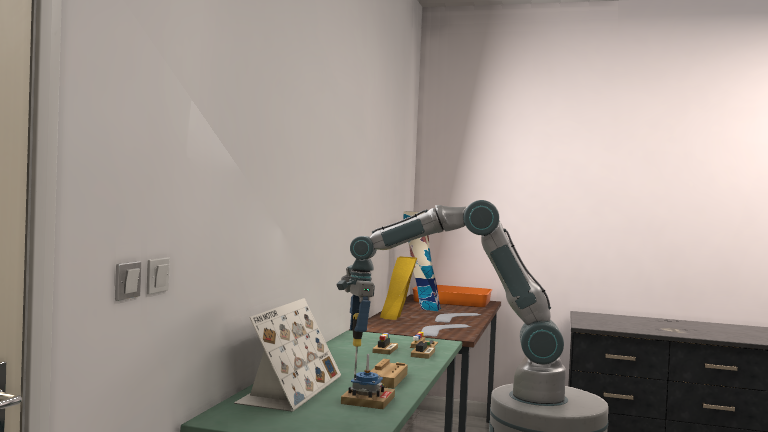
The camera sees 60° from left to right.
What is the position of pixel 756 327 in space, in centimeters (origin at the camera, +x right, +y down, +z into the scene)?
(217.9, 65.2, 391.0)

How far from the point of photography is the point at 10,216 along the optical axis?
1.246 meters

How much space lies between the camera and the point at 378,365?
2.331 meters

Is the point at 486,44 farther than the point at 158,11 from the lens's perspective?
Yes

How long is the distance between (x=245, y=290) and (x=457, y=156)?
2518 mm

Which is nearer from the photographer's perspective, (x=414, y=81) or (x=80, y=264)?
(x=80, y=264)

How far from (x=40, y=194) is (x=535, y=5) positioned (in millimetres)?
3646

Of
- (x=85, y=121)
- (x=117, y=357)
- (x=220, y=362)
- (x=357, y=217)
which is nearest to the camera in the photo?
(x=85, y=121)

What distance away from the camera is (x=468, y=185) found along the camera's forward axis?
4412 millimetres

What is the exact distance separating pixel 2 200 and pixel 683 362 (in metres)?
3.335

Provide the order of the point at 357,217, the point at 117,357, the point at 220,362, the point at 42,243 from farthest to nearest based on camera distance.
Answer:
1. the point at 357,217
2. the point at 220,362
3. the point at 117,357
4. the point at 42,243

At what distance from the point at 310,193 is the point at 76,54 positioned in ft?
4.488

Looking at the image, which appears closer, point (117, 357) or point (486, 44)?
point (117, 357)

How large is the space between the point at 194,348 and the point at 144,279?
33.0 centimetres

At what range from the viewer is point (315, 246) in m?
2.772

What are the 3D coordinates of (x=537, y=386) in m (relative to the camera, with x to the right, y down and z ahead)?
(0.445, 0.494, 1.937)

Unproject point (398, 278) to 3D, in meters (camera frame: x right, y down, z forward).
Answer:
(0.075, 0.325, 3.481)

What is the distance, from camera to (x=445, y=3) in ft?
14.329

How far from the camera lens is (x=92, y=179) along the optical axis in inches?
57.22

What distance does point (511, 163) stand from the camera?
433.6 centimetres

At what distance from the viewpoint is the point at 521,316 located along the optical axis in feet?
6.469

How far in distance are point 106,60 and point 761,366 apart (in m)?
3.398

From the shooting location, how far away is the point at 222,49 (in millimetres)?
1963
